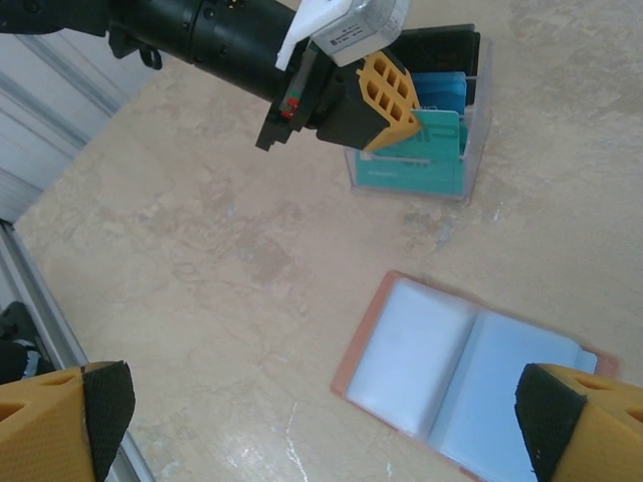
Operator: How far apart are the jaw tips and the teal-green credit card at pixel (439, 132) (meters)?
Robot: 0.245 m, roughly.
